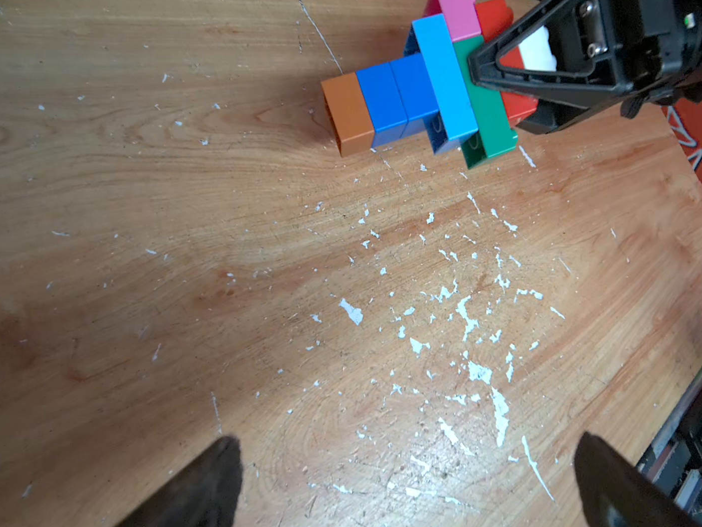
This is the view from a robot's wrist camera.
- the spot at pixel (86, 153) z distance from camera (inches): 8.6
- distance the white brick at (537, 53) to the brown brick at (346, 112) (inches): 5.0
- front-most of the spot at pixel (474, 410), the white brick at (537, 53): white brick at (537, 53)
- point-to-point distance the spot at pixel (474, 410)–the spot at pixel (281, 154) (inches): 9.0
- d(the spot at pixel (185, 1), the spot at pixel (625, 80)) (inches): 11.9
- depth to the brown brick at (346, 112) (inches): 7.7
